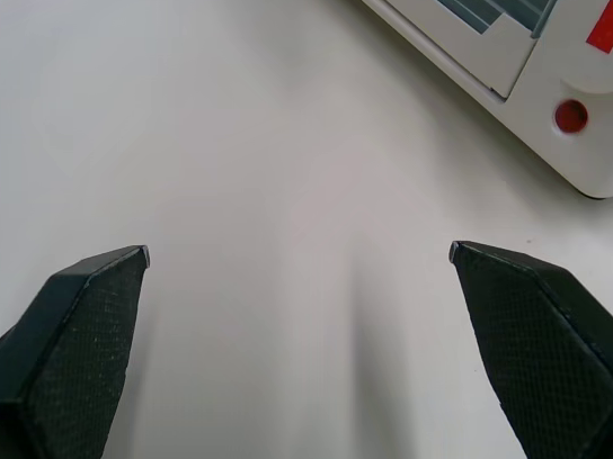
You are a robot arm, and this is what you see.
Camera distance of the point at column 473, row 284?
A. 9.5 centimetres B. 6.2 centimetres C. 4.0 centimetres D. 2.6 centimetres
A. 9.5 centimetres
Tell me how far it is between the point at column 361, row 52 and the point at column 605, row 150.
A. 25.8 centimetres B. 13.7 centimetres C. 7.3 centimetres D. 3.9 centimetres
B. 13.7 centimetres
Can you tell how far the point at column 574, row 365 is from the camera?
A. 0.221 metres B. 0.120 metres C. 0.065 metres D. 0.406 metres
C. 0.065 metres
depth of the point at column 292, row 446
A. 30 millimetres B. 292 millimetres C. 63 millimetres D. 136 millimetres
D. 136 millimetres
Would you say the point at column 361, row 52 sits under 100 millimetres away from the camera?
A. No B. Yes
A. No
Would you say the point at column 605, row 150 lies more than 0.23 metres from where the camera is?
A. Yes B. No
B. No
